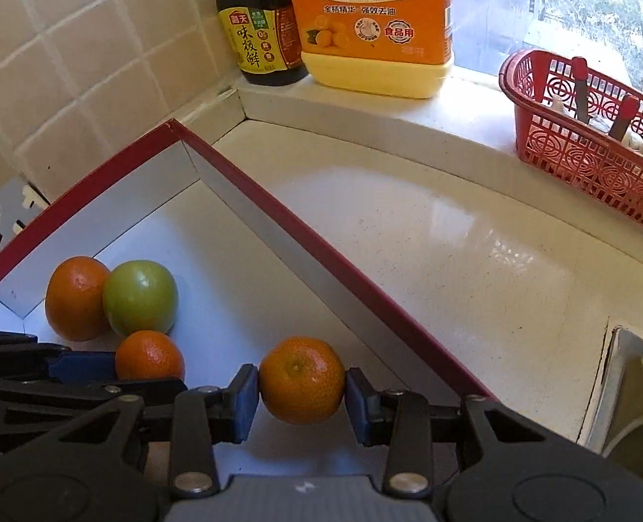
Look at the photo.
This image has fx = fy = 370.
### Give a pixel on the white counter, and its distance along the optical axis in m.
[449, 258], 0.261 m

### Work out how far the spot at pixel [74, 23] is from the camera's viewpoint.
Roughly 0.211 m.

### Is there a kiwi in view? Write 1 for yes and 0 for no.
0

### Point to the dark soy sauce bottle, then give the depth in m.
[258, 36], 0.317 m

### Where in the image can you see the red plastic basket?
[597, 149]

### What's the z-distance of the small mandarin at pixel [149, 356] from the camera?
Roughly 0.175 m.

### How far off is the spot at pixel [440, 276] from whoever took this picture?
Roughly 0.252 m.

